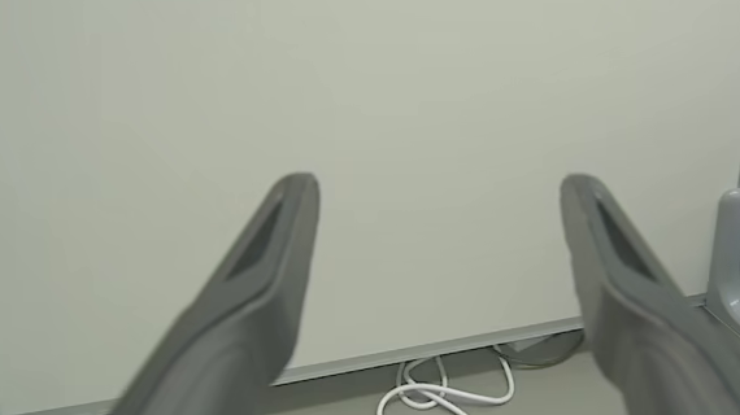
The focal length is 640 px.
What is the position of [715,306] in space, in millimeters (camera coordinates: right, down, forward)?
(492, 144, 855)

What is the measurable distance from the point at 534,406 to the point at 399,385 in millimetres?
182

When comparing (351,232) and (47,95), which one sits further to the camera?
(351,232)

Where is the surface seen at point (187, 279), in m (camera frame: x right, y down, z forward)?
(-0.199, 0.079, 0.751)

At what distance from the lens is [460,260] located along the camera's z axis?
2.586 feet

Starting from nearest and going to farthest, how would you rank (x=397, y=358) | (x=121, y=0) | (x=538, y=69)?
1. (x=121, y=0)
2. (x=538, y=69)
3. (x=397, y=358)

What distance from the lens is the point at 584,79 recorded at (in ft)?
2.31

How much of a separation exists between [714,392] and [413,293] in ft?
2.43

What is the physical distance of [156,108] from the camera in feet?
2.18

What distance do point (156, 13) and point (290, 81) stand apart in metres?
0.14

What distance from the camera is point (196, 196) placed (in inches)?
27.97

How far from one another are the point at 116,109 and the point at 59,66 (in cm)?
6.3

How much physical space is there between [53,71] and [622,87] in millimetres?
607

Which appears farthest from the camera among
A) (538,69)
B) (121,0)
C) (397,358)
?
(397,358)

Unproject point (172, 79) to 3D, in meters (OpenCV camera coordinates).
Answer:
(-0.195, -0.129, 0.654)

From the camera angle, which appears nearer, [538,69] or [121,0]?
[121,0]

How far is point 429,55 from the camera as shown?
67.1 cm

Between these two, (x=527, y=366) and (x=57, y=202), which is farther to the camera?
(x=527, y=366)

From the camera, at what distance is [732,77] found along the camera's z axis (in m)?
0.72

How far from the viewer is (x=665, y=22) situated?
2.243ft

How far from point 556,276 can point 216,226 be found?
426 mm

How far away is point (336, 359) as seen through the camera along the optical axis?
0.83m

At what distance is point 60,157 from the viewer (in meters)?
0.68
